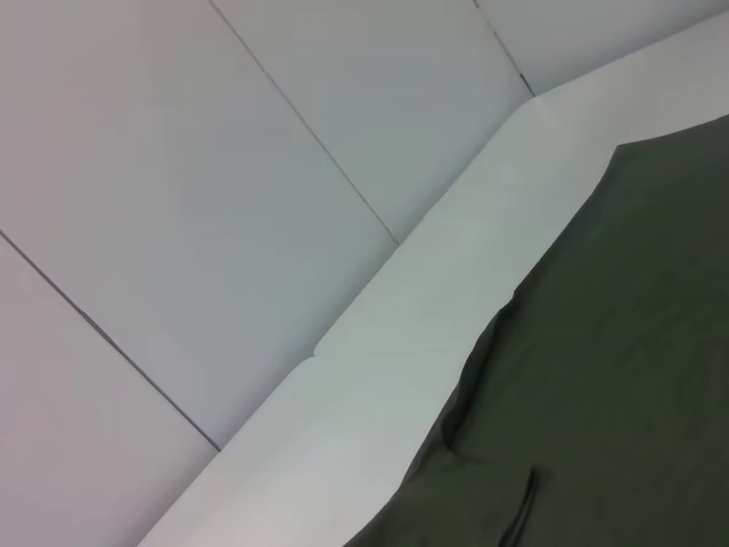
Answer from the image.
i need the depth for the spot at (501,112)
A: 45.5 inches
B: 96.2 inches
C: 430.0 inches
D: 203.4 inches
A
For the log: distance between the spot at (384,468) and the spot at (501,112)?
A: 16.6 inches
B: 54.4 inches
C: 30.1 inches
C
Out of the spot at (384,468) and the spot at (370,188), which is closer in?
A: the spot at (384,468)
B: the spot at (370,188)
A
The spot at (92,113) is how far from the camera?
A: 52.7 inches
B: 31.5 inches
B
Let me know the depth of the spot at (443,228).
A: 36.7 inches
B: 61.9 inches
A
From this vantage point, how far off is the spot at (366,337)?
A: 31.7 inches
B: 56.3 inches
A
